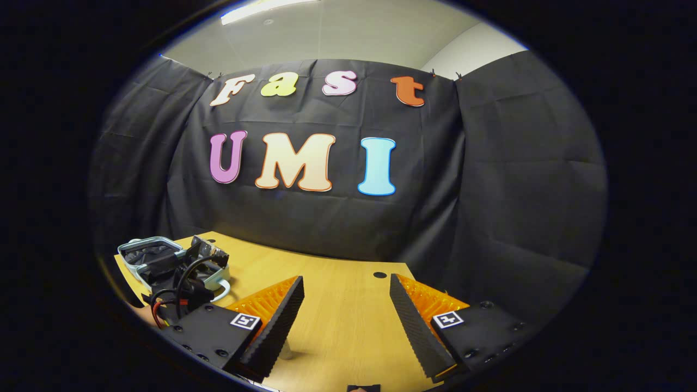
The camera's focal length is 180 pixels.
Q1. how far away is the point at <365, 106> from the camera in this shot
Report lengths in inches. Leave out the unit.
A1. 32

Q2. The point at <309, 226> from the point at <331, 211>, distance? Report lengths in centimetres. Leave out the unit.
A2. 14

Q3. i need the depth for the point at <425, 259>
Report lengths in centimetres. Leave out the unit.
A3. 84

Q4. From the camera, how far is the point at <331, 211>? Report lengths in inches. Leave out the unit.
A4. 32

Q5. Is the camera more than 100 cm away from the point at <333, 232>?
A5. No

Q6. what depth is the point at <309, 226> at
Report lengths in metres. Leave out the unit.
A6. 0.82

